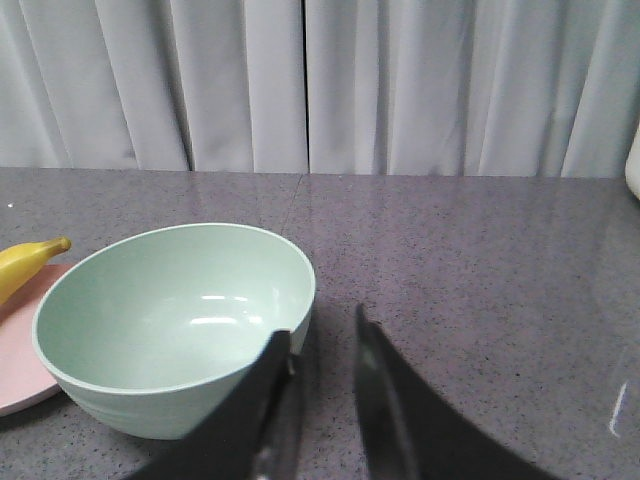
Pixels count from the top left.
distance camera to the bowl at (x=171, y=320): 444 mm.
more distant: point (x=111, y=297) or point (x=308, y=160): Point (x=308, y=160).
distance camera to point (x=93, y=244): 612 mm.
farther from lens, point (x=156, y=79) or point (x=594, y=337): Point (x=156, y=79).
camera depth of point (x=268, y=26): 676 mm.
